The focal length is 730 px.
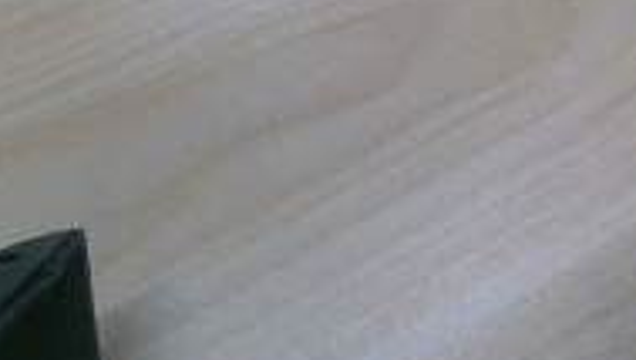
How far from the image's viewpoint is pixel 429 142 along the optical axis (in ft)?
0.40

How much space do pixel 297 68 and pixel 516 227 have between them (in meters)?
0.05

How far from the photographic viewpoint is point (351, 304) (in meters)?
0.11

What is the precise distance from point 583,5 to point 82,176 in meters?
0.09

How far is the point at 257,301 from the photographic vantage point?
0.11m

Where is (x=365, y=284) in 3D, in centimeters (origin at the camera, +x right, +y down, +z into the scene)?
(0.7, 1.6, 10.8)

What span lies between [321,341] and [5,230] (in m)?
0.05

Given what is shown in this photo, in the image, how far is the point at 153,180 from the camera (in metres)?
0.12

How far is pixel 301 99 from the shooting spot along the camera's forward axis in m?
0.13

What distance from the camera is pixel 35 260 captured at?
0.08 m

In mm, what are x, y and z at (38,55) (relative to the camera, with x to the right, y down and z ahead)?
(-50, -22, 131)

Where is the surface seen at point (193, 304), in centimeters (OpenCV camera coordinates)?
(-1.8, 1.8, 10.6)

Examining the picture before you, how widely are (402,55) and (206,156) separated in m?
0.04

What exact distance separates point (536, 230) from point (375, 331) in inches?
1.19

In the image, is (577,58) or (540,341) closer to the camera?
(540,341)

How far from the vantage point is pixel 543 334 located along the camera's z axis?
103 millimetres

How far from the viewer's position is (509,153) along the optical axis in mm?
119

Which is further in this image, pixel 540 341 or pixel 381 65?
pixel 381 65

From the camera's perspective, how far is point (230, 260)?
110mm

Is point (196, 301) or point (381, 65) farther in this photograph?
point (381, 65)
